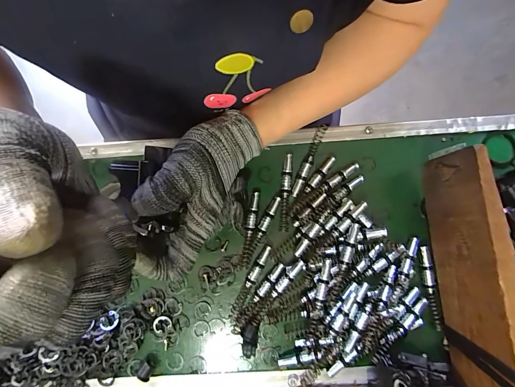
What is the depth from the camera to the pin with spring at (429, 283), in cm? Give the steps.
Edges: (424, 245), (437, 331)
True size across the view ~ 9.0 cm
Size in the image = sqrt((437 - 424)**2 + (331 - 245)**2) = 87 px
Focal length ~ 300 px
Distance from the camera = focal length * true size / size in the image = 300 * 9.0 / 87 = 31.0 cm
